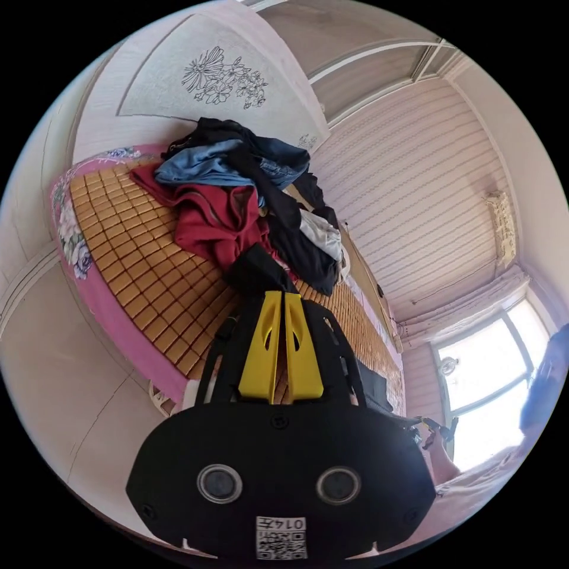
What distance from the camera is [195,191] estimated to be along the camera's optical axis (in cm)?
20.8

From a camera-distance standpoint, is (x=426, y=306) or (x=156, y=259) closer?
(x=156, y=259)

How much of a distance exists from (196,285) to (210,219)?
10.8cm

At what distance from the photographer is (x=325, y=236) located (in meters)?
0.418

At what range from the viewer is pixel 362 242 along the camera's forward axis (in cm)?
164.1

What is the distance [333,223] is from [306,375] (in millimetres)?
588

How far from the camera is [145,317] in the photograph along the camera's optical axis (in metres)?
0.146

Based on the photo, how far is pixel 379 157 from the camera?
1.026 m

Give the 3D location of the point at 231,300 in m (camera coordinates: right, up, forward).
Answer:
(-0.083, -0.015, 0.244)

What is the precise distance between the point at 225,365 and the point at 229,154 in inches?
13.13

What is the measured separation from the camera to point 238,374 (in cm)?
6.6

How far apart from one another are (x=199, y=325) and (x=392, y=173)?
1744mm

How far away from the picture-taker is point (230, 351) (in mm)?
75

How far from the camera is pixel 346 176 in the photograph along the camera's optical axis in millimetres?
1265

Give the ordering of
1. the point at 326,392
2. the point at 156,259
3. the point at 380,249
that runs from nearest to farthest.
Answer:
the point at 326,392
the point at 156,259
the point at 380,249

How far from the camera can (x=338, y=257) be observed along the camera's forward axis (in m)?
0.436

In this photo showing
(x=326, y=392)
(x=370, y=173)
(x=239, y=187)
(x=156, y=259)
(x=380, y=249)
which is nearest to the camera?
(x=326, y=392)

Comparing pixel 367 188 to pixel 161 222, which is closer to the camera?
pixel 161 222

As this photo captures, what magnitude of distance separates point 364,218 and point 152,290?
1.766 metres

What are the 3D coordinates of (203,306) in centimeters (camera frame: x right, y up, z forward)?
(-11.1, -2.1, 20.7)

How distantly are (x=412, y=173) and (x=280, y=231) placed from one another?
5.111ft

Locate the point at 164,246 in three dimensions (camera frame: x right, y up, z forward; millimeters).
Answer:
(-170, 62, 192)

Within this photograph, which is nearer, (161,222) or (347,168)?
(161,222)
